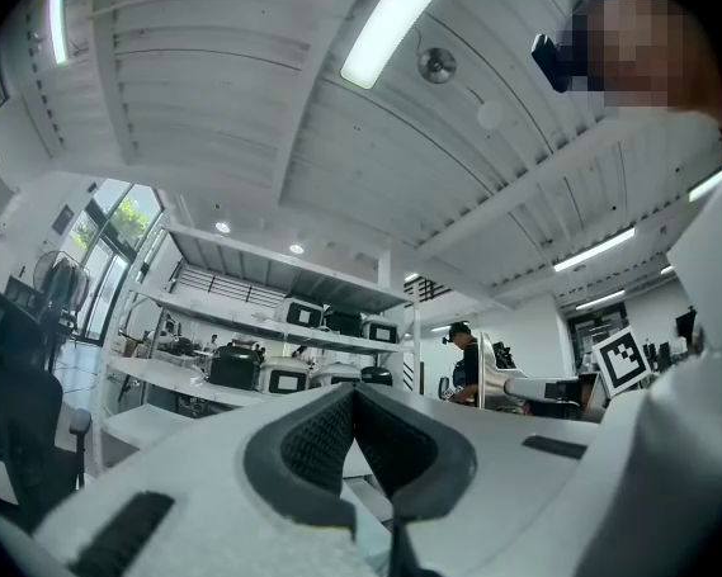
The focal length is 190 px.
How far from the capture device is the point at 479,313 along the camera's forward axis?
468.1cm

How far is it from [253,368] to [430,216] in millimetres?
2267

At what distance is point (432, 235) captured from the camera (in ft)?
7.880

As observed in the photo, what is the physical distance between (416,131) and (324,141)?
0.770 meters

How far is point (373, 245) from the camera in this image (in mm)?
2328

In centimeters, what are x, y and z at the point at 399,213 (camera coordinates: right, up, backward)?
(44.3, 86.7, -211.5)

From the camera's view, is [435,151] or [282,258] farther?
[435,151]

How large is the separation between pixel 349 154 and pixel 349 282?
1.165 meters

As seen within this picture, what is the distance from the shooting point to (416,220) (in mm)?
2182

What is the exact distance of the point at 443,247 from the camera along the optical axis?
2355 mm

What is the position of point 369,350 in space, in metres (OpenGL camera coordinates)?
(0.084, -0.574, -1.709)

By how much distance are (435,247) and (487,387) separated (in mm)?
2375

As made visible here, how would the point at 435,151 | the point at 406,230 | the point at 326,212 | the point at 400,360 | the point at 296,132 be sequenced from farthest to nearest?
the point at 406,230 > the point at 326,212 > the point at 400,360 > the point at 435,151 > the point at 296,132

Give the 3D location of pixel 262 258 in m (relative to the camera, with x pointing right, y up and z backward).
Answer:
(-0.628, 0.196, -1.122)

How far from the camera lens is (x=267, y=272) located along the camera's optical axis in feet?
4.440

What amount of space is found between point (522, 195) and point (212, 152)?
305.3 centimetres

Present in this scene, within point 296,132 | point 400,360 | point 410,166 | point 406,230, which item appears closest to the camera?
point 296,132

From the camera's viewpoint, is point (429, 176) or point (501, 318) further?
point (501, 318)

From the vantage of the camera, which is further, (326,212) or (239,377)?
(326,212)

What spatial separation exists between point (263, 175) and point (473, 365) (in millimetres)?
2675

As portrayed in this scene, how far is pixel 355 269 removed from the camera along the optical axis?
3.620 meters

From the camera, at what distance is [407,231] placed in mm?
2376

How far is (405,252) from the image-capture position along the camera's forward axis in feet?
8.262
